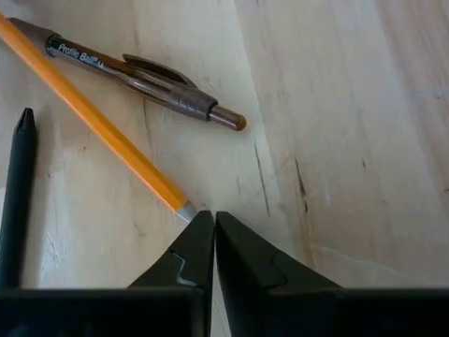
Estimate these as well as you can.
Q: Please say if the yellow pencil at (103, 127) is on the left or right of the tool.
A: left
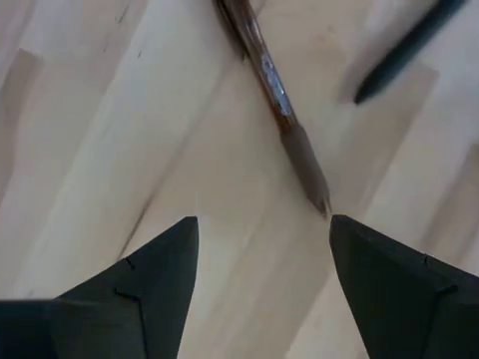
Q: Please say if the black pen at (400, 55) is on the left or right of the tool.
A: right
